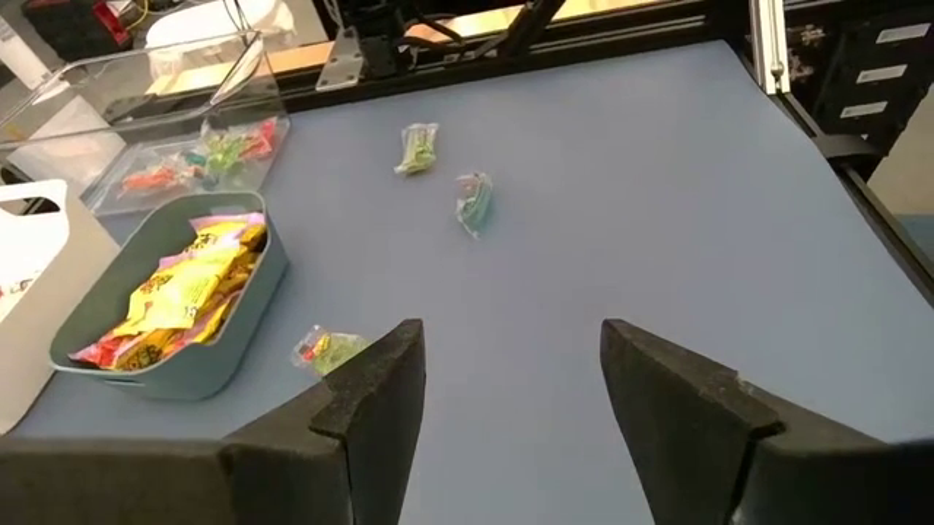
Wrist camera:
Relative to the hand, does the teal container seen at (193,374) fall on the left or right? left
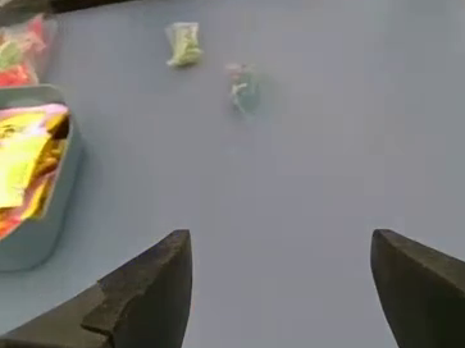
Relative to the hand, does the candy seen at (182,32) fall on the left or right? left
